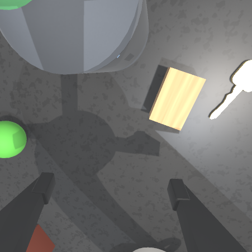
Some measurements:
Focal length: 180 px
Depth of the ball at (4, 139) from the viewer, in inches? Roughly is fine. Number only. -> 7
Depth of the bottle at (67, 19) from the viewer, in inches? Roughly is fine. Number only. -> 2
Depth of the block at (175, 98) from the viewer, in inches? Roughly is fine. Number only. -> 6
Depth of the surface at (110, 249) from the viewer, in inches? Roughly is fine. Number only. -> 9
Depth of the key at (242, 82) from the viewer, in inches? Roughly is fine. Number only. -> 6
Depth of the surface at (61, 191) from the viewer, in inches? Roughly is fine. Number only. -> 9
